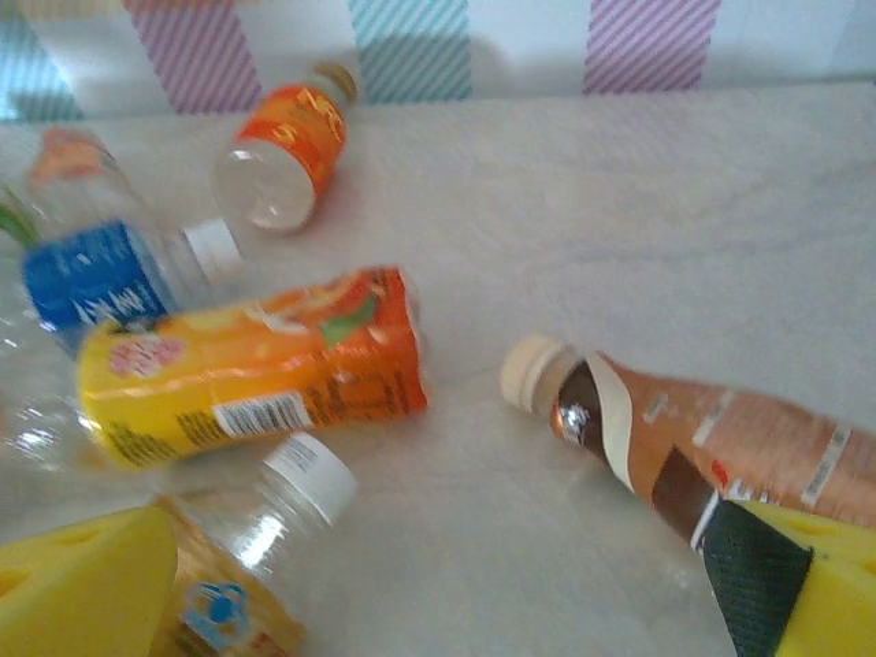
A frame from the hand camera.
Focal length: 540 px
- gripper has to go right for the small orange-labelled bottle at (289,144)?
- nope
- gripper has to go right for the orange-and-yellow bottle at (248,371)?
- nope
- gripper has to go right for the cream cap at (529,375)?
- yep
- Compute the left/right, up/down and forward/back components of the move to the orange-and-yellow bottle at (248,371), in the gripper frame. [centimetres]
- Using the gripper's own axes, the move from the fingertips to the orange-and-yellow bottle at (248,371) is 6.9 centimetres left, 2.7 centimetres down and 10.0 centimetres forward.
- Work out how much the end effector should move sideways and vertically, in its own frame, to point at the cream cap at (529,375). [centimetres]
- The in-plane displacement from the gripper axis to the cream cap at (529,375) amounts to 3.6 centimetres right and 3.7 centimetres down.
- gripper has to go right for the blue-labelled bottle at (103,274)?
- nope
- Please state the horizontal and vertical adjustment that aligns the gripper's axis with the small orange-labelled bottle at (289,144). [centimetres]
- The sideways and vertical offset from the gripper's axis to the small orange-labelled bottle at (289,144) is 8.1 centimetres left and 3.4 centimetres up.
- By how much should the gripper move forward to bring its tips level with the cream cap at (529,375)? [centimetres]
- The gripper's remaining advance to be level with the cream cap at (529,375) is 11.5 centimetres.
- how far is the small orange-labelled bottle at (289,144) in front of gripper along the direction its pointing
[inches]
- Only counting the approach direction, the small orange-labelled bottle at (289,144) is forward of the fingertip plane by 9.6 inches.
